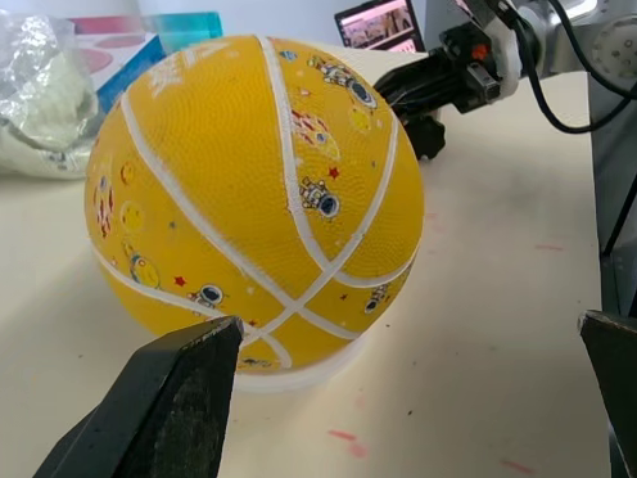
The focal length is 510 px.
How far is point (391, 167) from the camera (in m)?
0.212
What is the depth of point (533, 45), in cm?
37.8
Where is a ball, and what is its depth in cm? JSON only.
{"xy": [254, 184], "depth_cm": 17.9}
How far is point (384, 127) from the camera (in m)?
0.215
